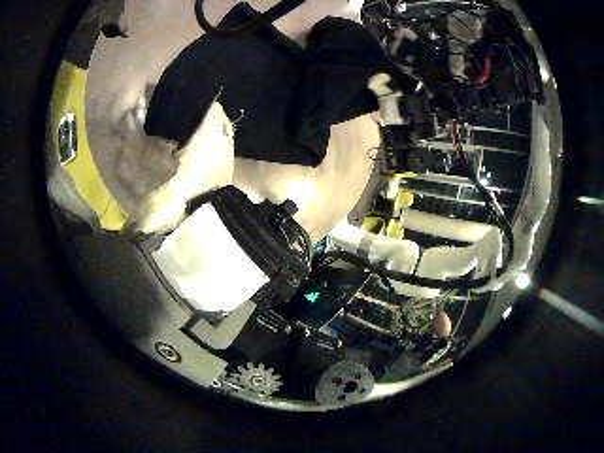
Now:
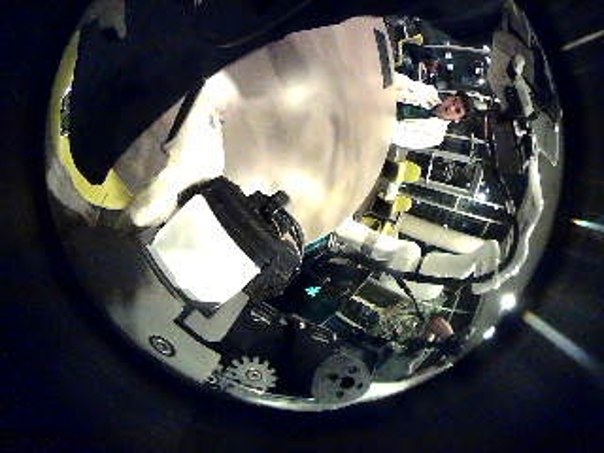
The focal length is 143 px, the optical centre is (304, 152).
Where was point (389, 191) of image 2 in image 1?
[389, 189]
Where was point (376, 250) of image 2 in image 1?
[372, 252]
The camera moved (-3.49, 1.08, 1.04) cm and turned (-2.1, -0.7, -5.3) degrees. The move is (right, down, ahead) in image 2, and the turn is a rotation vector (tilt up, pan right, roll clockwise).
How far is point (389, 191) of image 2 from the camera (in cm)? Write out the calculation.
Same point in image 1: (389, 189)
Lens distortion: too large to triangulate
Depth by eye ≈ 336.7 cm
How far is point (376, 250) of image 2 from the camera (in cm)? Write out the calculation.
Same point in image 1: (372, 252)
Lens distortion: too large to triangulate
Depth by eye ≈ 37.6 cm
